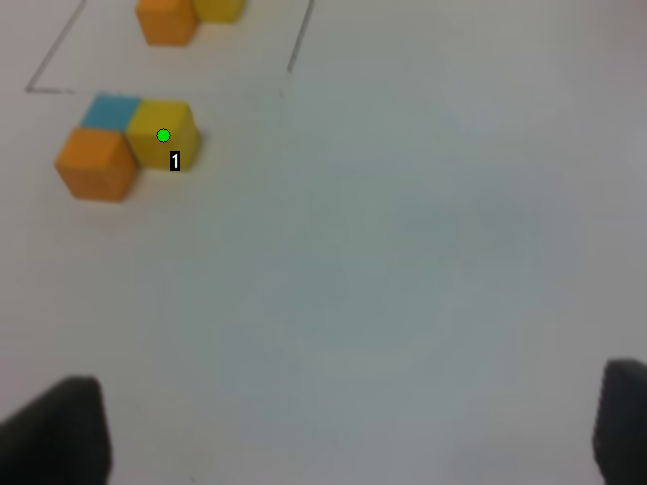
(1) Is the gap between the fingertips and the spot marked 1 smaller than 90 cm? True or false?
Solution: true
